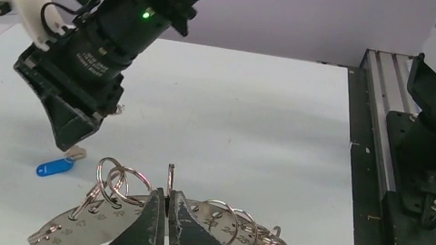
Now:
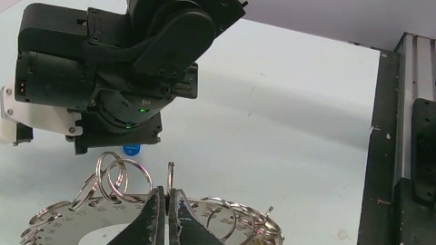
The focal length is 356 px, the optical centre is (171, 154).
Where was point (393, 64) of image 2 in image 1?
[361, 80]
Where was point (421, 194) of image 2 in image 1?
[410, 206]
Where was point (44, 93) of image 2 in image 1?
moved
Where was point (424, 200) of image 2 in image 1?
[413, 212]
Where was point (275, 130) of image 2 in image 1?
[258, 153]
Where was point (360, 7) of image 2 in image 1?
[323, 28]
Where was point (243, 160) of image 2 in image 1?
[229, 187]
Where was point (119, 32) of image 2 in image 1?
moved
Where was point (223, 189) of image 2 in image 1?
hidden
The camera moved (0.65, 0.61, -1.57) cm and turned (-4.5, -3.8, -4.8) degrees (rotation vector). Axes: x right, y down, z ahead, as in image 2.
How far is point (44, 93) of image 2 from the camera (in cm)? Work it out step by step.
In image 1: it moved, so can't triangulate
Depth: about 25.9 cm
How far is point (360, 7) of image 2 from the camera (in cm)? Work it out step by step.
In image 1: (323, 28)
Lens distortion: small
With the camera's turn undone = (323, 28) rotated by (4.5, 3.8, 4.8) degrees = (369, 6)
Parallax in x = 369 - 360 = 9 px, too small to triangulate
Depth: about 66.1 cm
